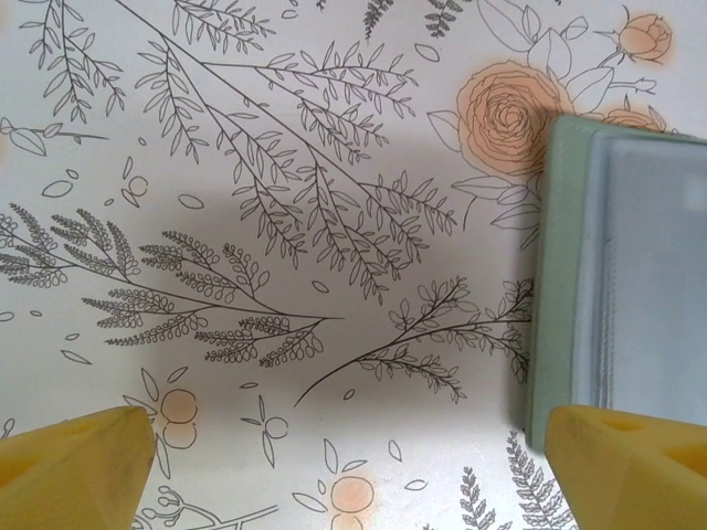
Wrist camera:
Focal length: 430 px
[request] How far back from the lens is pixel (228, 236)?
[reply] about 13.1 centimeters
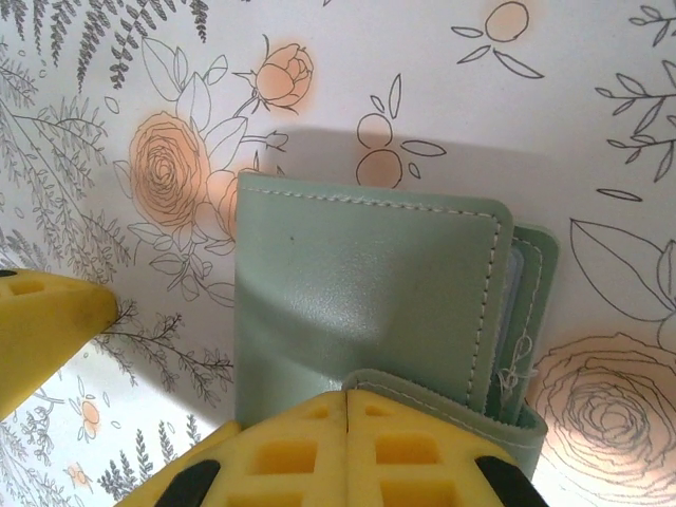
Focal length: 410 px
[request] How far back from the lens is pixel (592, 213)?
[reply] about 8.4 centimeters
